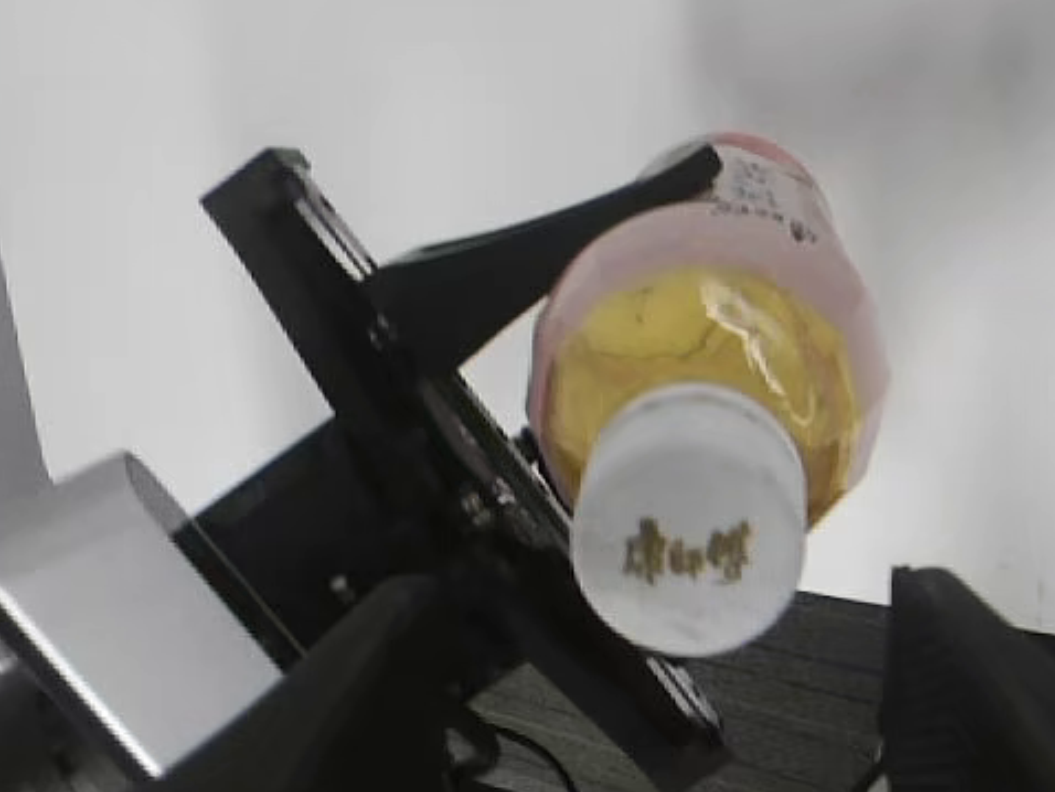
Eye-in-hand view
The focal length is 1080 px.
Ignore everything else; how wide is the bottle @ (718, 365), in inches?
about 2.3 in
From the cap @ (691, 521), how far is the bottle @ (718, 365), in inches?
about 1.2 in
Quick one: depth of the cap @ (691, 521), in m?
about 0.128 m
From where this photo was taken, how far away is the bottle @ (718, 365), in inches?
about 5.9 in
